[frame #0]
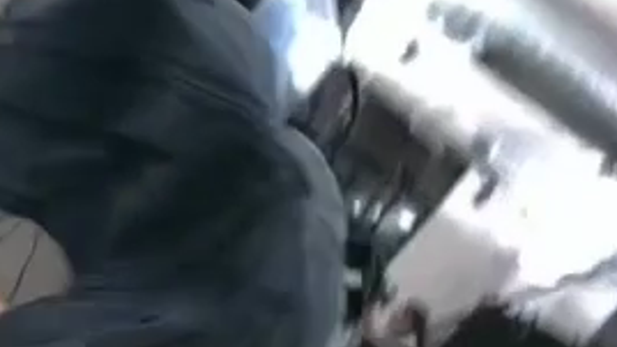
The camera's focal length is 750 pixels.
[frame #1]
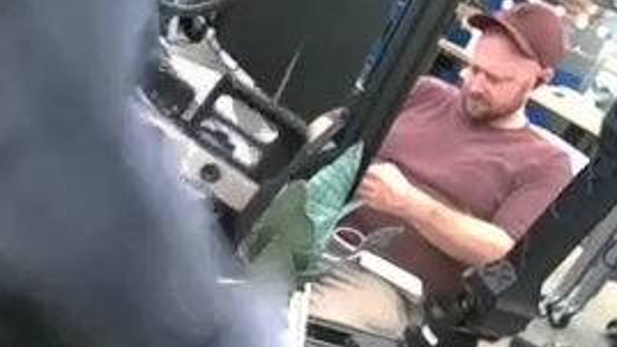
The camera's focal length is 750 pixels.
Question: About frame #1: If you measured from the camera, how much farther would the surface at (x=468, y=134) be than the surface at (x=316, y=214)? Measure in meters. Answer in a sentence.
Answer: Along the viewing axis, the surface at (x=468, y=134) lies beyond the surface at (x=316, y=214) by 1.25 meters.

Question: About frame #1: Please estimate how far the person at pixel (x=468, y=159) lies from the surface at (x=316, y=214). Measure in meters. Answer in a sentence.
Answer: Between the person at pixel (x=468, y=159) and the surface at (x=316, y=214), the distance is 1.25 meters.

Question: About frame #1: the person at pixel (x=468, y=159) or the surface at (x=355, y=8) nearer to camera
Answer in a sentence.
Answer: In the comparison between the person at pixel (x=468, y=159) and the surface at (x=355, y=8), the closer to the camera is the person at pixel (x=468, y=159).

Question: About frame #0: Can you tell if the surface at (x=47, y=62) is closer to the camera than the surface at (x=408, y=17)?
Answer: yes

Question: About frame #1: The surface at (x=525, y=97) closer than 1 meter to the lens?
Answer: no

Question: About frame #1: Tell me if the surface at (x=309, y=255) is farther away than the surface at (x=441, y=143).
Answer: no

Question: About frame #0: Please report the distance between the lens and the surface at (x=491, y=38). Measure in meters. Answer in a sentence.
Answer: Measured from the camera, the surface at (x=491, y=38) is 4.35 meters away.

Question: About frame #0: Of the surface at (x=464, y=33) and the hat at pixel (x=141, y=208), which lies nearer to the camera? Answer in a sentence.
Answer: Depth-wise, of the surface at (x=464, y=33) and the hat at pixel (x=141, y=208), the nearer is the hat at pixel (x=141, y=208).

